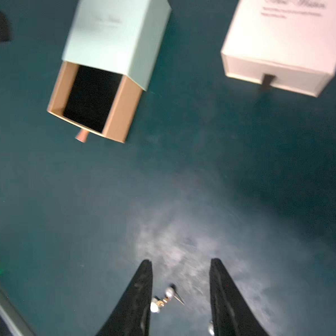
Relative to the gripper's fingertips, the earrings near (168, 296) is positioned 1 cm left, 10 cm down and 5 cm forward.
